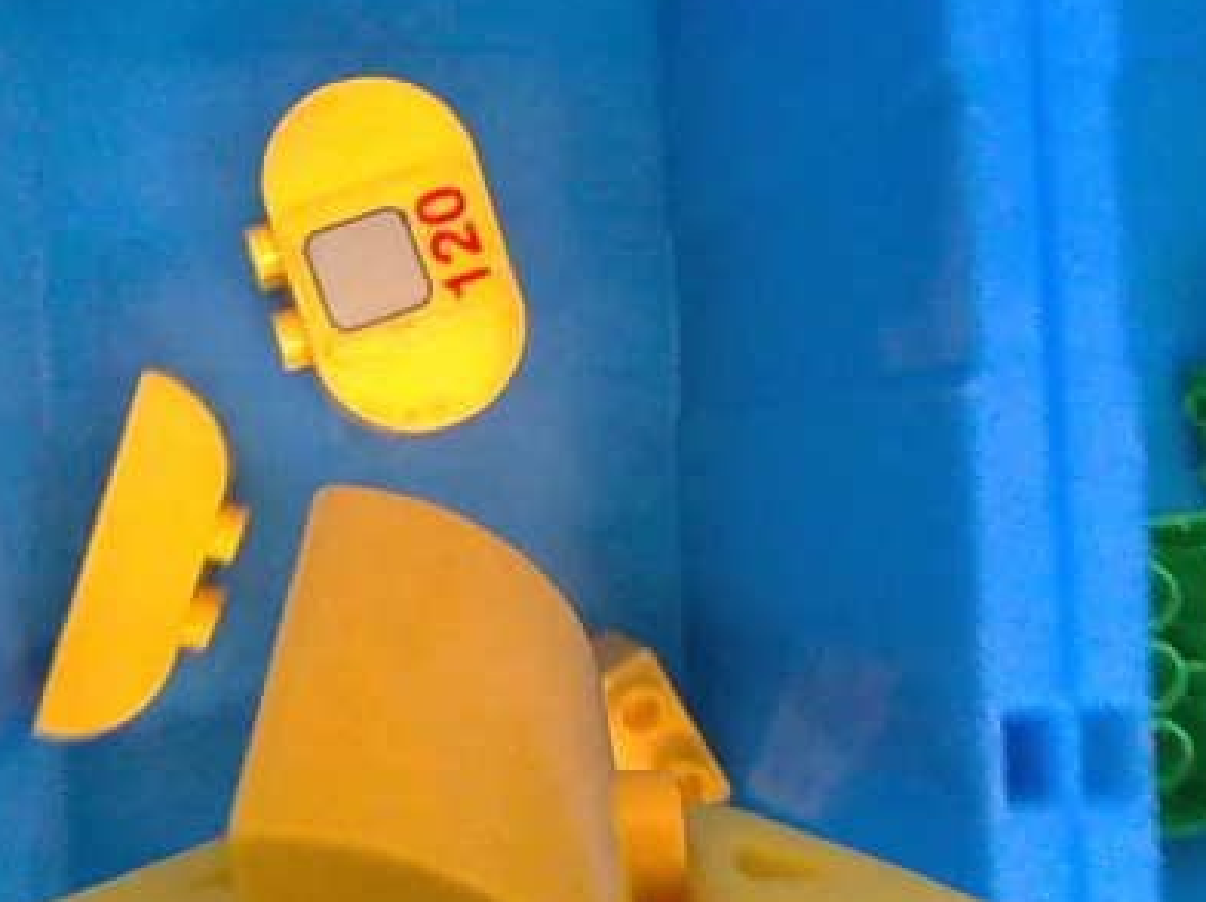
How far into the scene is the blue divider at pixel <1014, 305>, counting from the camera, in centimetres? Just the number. 14.4
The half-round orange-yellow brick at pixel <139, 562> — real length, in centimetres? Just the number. 5.7
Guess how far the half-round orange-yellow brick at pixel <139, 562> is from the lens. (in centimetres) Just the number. 20.3
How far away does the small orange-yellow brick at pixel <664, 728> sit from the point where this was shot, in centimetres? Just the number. 21.9
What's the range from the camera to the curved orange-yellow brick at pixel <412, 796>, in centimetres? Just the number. 5.9
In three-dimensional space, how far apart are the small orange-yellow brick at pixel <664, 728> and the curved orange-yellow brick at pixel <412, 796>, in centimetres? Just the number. 16.9
